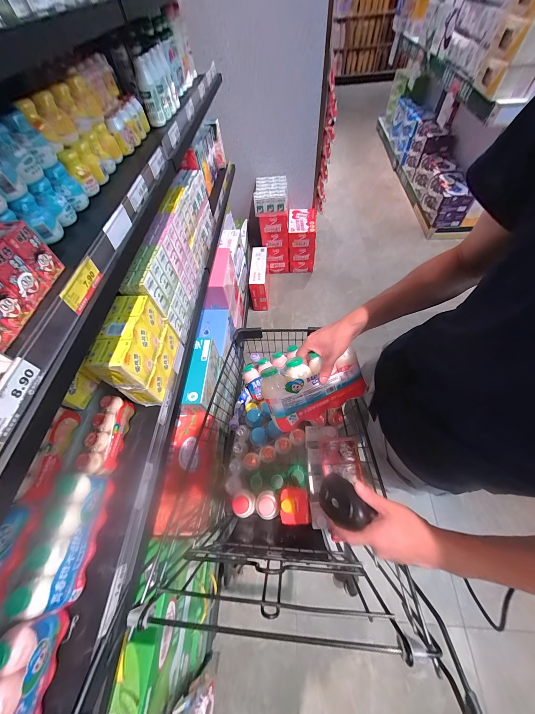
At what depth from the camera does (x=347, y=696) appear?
845 millimetres

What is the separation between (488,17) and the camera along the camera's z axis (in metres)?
1.340

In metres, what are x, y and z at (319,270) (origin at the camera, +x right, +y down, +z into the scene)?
(0.410, -0.681, 1.974)

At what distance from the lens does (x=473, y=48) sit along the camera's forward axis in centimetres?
146.2

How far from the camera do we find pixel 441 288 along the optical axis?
0.416 meters

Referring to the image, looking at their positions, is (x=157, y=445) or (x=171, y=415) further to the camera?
(x=171, y=415)

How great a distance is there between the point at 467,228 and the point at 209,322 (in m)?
2.105

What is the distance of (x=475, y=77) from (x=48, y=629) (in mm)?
2778

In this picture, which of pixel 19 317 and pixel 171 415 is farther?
pixel 171 415

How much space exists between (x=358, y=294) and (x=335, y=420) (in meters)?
1.373

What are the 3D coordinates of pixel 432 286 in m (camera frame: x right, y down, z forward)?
(0.276, -0.118, 0.416)

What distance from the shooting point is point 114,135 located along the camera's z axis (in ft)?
2.177

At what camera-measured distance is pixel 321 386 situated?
1.570 feet

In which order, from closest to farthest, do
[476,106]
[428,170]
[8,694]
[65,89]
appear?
[8,694] → [65,89] → [476,106] → [428,170]

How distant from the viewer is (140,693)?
50.2cm

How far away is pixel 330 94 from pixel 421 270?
1.528 metres

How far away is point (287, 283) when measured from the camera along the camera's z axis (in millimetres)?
1958

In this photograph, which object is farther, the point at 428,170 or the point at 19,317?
the point at 428,170

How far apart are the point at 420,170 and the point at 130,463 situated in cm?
292.3

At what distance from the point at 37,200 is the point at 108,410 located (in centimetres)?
44.0

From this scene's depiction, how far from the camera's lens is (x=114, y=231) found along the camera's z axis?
462 mm

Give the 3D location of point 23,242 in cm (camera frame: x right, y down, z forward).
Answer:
(-36.6, -17.2, 37.4)

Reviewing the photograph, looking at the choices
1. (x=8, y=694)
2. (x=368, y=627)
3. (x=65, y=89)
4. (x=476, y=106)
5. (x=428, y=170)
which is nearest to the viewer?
(x=8, y=694)
